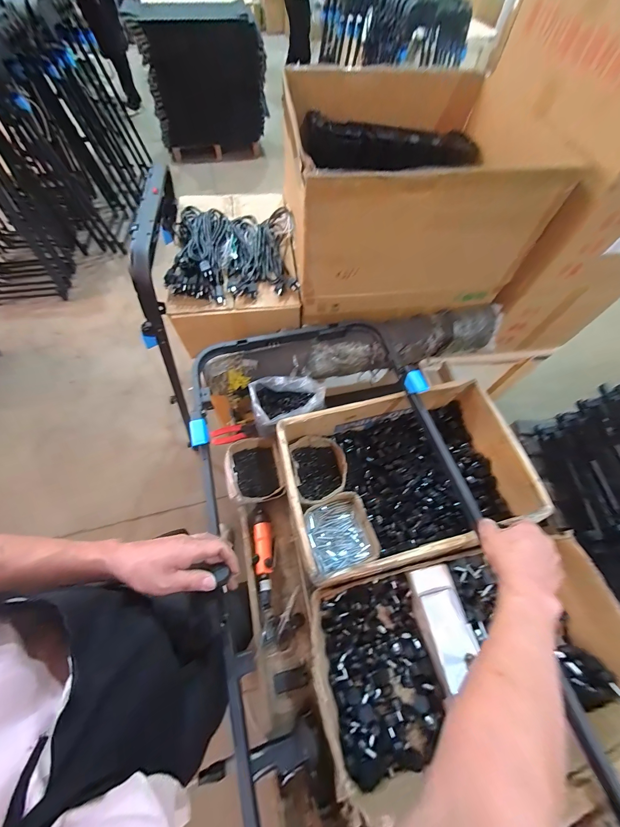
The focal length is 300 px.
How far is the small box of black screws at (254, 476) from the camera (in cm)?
77.4
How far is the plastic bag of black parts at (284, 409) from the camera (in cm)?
77.5
